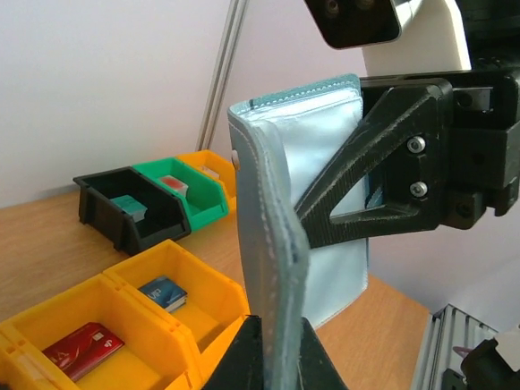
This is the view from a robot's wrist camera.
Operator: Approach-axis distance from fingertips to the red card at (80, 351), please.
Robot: 22.3 centimetres
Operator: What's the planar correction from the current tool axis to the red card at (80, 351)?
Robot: left 23.2 centimetres, then down 25.5 centimetres
